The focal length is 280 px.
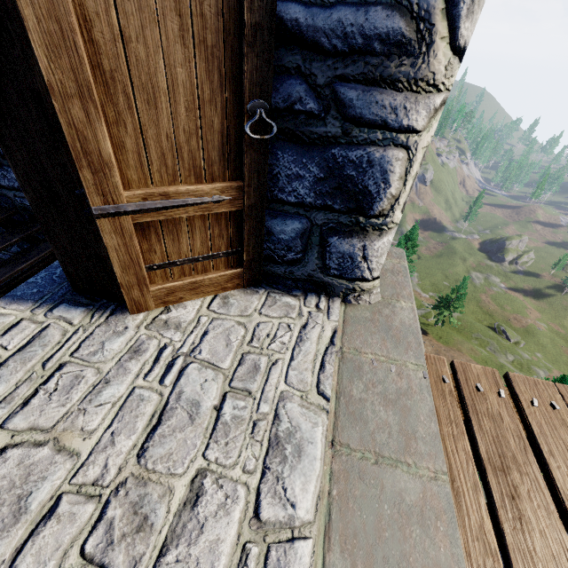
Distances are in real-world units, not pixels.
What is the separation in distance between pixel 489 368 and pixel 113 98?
2.26 metres

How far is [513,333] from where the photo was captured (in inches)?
2021

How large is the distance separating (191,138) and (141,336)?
3.45ft

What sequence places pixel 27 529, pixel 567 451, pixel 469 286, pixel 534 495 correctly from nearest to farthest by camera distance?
pixel 27 529
pixel 534 495
pixel 567 451
pixel 469 286

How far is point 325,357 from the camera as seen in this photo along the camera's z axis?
1.55 metres

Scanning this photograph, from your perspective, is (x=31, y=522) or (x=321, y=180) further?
(x=321, y=180)

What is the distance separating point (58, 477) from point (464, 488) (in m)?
1.59

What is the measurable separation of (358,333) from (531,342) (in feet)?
226

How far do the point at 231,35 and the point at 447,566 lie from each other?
2088mm

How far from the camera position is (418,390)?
58.4 inches

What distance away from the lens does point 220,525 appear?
3.21 feet

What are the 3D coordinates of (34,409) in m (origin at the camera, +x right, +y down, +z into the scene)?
(-1.08, 0.54, 1.23)

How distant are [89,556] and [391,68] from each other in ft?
6.66

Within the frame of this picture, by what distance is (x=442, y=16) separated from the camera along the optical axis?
1026 millimetres

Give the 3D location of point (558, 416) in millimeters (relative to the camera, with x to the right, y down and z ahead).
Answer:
(1405, 679, 1453)

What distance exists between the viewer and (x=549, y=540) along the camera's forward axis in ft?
3.48

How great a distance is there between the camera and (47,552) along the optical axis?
898mm

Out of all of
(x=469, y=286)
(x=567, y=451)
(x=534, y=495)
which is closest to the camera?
(x=534, y=495)

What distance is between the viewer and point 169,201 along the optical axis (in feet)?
4.42

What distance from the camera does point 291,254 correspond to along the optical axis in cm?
179

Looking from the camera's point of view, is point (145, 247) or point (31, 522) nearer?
point (31, 522)

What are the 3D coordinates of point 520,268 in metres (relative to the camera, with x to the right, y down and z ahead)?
(61.00, -4.01, 73.25)

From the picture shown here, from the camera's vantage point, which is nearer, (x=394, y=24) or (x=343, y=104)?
(x=394, y=24)
